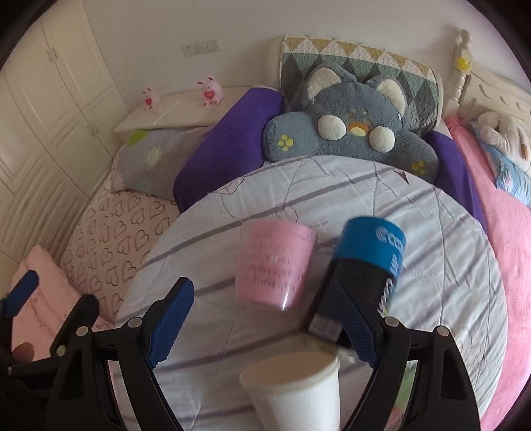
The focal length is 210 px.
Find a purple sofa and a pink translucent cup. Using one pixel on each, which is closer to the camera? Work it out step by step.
Purple sofa: pixel (226, 146), depth ≈ 54.1 cm
Pink translucent cup: pixel (274, 265), depth ≈ 15.1 cm
Comparison: 15.1 < 54.1
Answer: pink translucent cup
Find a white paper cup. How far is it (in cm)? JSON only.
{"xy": [299, 395], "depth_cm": 9.1}
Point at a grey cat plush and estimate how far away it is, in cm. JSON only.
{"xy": [348, 133], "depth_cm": 59.3}
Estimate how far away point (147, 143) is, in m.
0.845
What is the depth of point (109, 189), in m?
0.979
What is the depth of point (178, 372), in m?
0.155
